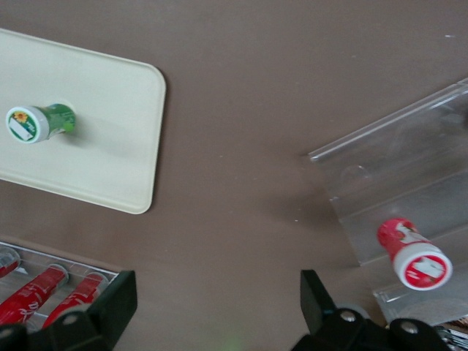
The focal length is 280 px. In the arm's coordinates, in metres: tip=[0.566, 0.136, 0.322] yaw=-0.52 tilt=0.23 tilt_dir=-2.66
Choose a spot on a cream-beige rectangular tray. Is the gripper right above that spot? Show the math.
Cream-beige rectangular tray: pixel (101, 164)
Spot straight below the gripper: (256, 145)
Error right in the image ≈ -0.281 m
Error up in the image ≈ -0.034 m
Image right, in the arm's axes = (cos(yaw), sin(yaw)) = (cos(-0.52), sin(-0.52)) = (0.868, -0.497)
Image up, in the arm's axes = (-sin(yaw), cos(yaw)) = (0.497, 0.868)
Move = error right × image right + error up × image up = -0.281 × (0.868, -0.497) + (-0.034) × (0.497, 0.868) = (-0.261, 0.110) m
Goal = tip + move = (0.566, 0.136) + (-0.261, 0.110) = (0.305, 0.246) m
Distance to move = √((-0.261)² + 0.110²) = 0.283 m
Lined up (within 0.02 m)? 0.283 ≥ 0.02, so no
